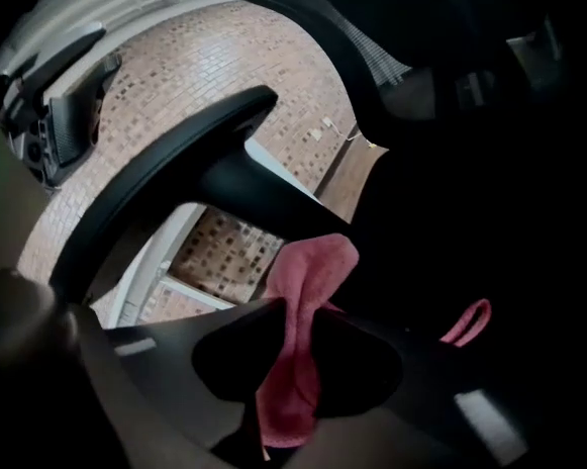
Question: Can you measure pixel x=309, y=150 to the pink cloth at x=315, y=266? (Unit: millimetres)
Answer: 1338 millimetres

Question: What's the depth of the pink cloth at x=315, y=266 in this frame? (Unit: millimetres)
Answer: 110 millimetres

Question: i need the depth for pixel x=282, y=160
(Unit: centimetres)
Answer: 109.7 centimetres

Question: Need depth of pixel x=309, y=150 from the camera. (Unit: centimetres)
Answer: 120.6 centimetres

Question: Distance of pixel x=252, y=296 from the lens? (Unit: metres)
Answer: 1.111 metres

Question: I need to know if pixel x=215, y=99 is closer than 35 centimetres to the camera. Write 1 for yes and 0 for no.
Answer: 0

